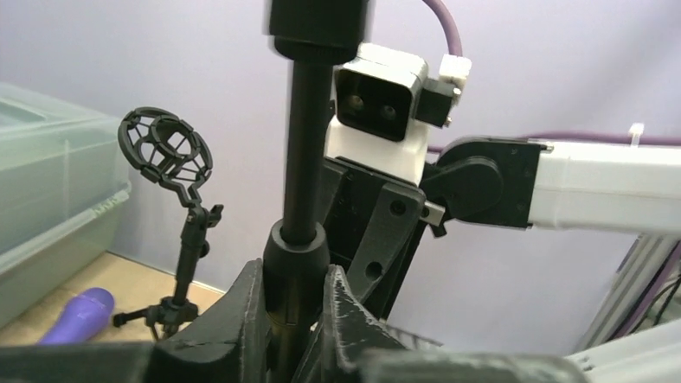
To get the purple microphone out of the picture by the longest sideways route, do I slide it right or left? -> right
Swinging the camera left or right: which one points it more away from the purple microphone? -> right
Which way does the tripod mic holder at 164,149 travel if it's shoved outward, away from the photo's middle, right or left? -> left
